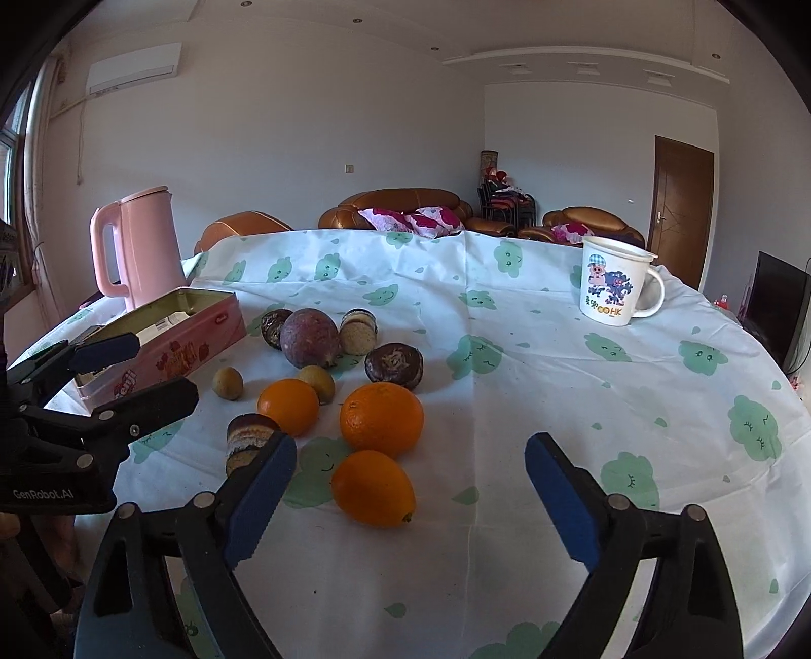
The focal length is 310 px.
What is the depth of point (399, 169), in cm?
312.3
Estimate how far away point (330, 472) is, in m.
0.161
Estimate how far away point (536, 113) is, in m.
3.242
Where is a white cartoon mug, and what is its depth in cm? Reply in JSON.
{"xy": [615, 268], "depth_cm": 29.4}
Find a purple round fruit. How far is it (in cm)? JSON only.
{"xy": [308, 337], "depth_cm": 22.3}
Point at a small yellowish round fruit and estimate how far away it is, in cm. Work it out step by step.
Location: (314, 374)
Endpoints: (305, 366), (333, 398)
Span in the image = √((333 - 305)² + (398 - 366)²) = 43 px
Actual span ≈ 3.0 cm
Depth = focal length × actual span / span in the image = 310 × 3.0 / 43 = 21.6 cm
